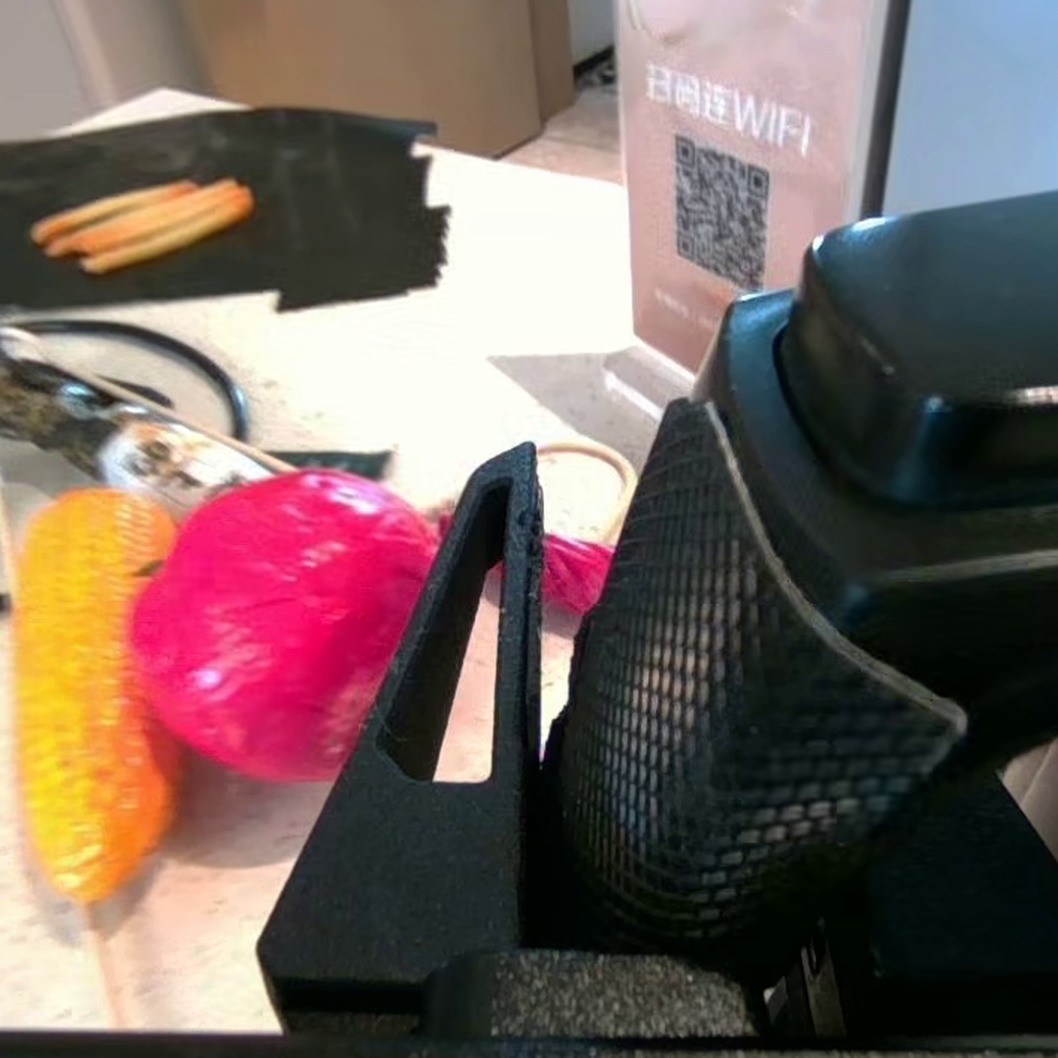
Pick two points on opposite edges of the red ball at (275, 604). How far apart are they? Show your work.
Real span ≈ 7.4 cm
Endpoints: (209, 755), (333, 473)
Apparent span = √((333 − 209)² + (755 − 473)²) = 308 px
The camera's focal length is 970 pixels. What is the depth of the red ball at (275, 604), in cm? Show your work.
Depth = focal length × real span ÷ apparent span = 970 × 7.4 ÷ 308 = 23.3 cm
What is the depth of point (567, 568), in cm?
29.1
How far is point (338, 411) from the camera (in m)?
0.398
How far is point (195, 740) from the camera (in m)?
0.229
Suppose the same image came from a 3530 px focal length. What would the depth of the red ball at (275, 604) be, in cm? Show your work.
Depth = focal length × real span ÷ apparent span = 3530 × 7.4 ÷ 308 = 84.8 cm
